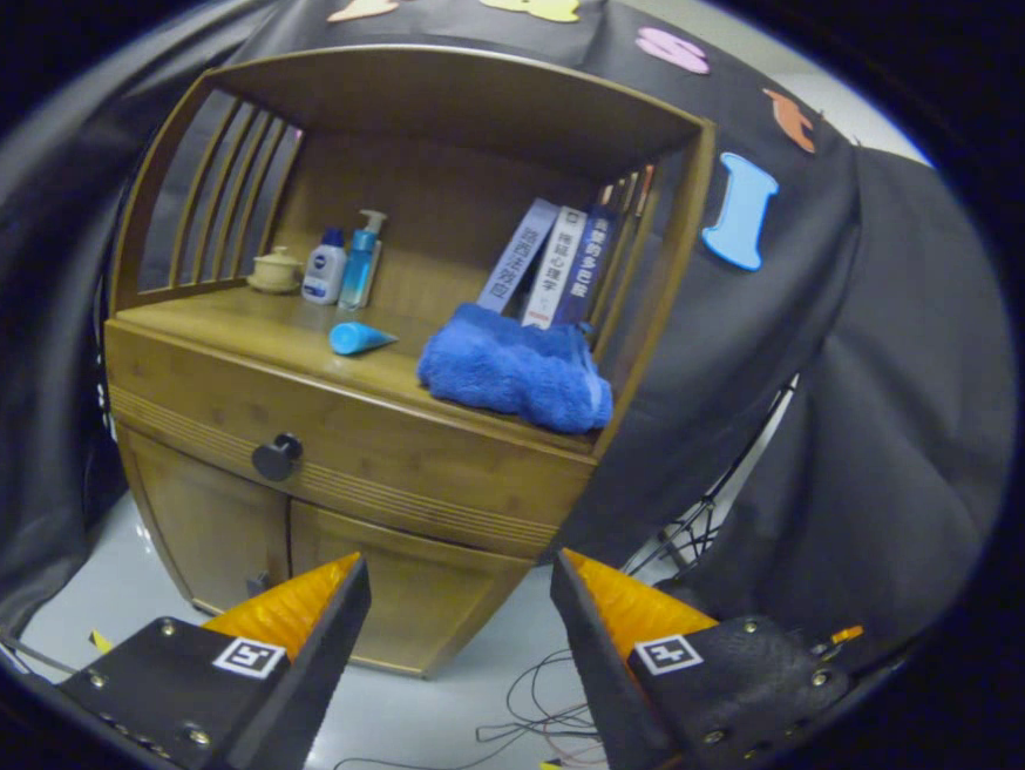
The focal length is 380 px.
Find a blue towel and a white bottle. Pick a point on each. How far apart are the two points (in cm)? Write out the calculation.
Blue towel: pixel (506, 367), depth ≈ 31.0 cm
White bottle: pixel (328, 258), depth ≈ 51.2 cm
Gap in the image plane ≈ 33.1 cm
Depth gap = 51.2 - 31.0 = 20.2 cm
Distance = sqrt(gap in the image plane^2 + depth gap^2) = sqrt(33.1^2 + 20.2^2) = 38.8 cm
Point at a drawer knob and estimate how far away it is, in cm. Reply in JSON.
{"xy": [276, 456], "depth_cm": 30.0}
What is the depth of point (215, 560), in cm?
45.0
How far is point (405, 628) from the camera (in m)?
0.487
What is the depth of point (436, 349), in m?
0.319
